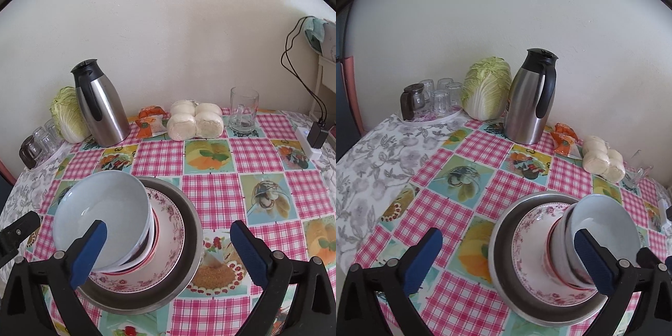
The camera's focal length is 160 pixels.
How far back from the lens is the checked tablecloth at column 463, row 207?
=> 297 millimetres
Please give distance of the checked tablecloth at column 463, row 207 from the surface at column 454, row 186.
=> 55 millimetres
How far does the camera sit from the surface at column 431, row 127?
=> 467 millimetres
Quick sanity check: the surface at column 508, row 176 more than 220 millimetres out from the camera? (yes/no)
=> yes
